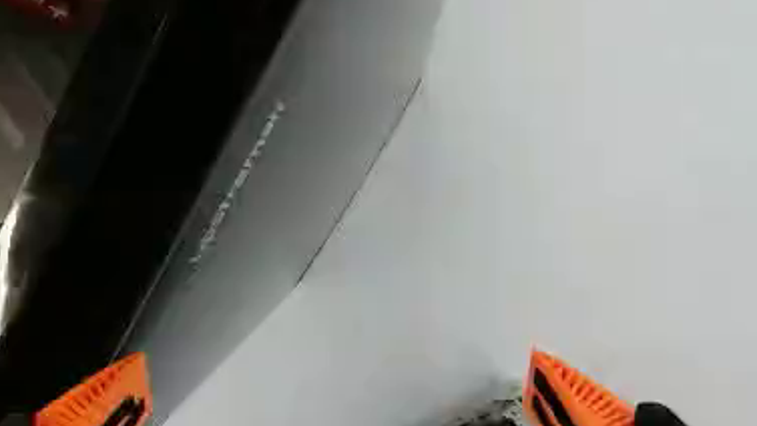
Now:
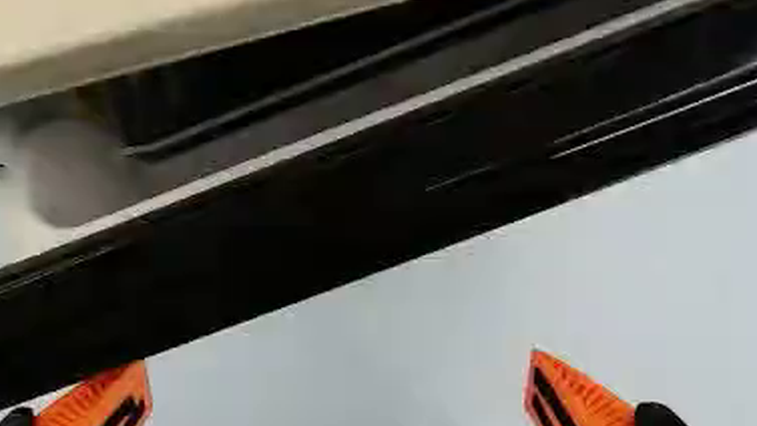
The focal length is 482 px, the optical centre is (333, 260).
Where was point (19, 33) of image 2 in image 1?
out of view
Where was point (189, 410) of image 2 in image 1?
[228, 416]
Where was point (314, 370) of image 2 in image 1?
[323, 340]
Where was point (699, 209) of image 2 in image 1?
[649, 35]
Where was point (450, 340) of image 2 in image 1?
[441, 265]
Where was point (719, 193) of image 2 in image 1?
[665, 9]
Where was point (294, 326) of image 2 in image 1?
[288, 306]
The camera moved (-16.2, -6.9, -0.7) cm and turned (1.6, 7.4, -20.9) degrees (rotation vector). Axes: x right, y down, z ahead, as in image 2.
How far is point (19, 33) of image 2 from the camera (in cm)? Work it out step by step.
Match in image 1: out of view, so can't triangulate
Depth by eye ≈ 12.4 cm
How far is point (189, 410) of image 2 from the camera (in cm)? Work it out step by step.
Match in image 1: (228, 416)
Lens distortion: small
Without the rotation = (228, 416) rotated by (-1.6, -7.4, 20.9) degrees = (106, 376)
Parallax in x = 106 - 189 = -83 px
Pixels from centre = 106 - 333 = -227 px
Depth = (focal length × move right - pixels from centre × move ahead) / parallax = (482 × (-16.2) - (-227) × (-0.7)) / (-83) = (-7808.4 - 158.9) / (-83) = -7967.3 / (-83) = 96.0 cm
